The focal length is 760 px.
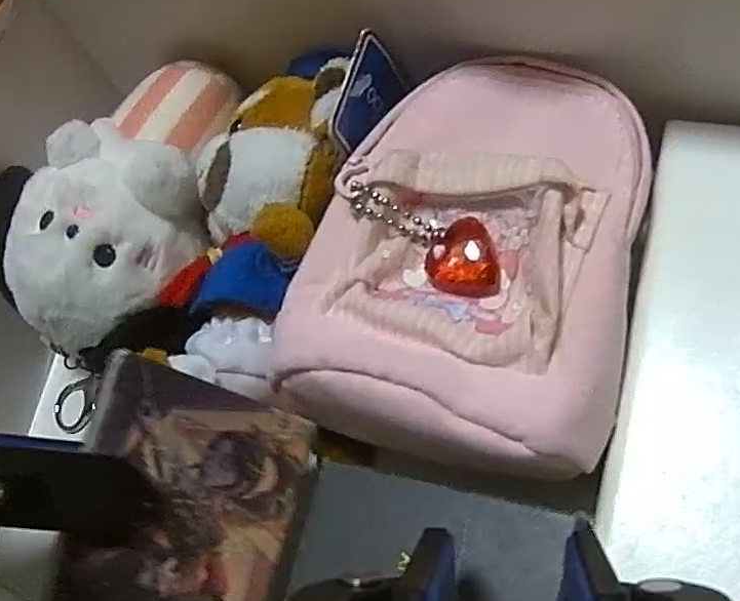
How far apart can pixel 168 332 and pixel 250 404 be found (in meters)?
0.056

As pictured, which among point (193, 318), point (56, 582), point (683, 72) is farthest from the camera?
point (193, 318)

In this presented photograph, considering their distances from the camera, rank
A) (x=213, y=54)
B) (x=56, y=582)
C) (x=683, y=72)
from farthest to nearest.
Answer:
(x=213, y=54), (x=683, y=72), (x=56, y=582)

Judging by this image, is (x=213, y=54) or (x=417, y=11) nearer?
(x=417, y=11)

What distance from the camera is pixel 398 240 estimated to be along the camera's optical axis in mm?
204

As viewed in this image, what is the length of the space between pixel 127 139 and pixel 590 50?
0.154 m

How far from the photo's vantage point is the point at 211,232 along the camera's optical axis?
0.818 feet

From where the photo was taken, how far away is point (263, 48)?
0.854 feet

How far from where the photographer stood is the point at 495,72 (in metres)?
0.221

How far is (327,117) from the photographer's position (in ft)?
0.742

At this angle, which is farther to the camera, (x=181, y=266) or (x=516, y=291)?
(x=181, y=266)

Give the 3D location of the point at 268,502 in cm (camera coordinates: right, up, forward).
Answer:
(-2.7, -5.1, 19.4)

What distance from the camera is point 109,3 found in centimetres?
25.9

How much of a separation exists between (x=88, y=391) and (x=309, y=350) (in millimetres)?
138

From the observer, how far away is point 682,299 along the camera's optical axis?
195mm

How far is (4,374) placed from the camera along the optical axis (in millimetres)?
284

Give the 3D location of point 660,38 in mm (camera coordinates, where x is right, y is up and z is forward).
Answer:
(78, 75, 195)

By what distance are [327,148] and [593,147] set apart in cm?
7.8

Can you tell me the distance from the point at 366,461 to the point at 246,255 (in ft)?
0.228

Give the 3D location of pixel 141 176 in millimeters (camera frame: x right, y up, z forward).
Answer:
(-76, 41, 243)

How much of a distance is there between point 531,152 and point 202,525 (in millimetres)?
129

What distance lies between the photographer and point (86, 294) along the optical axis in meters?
0.238

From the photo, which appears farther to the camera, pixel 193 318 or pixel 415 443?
pixel 193 318
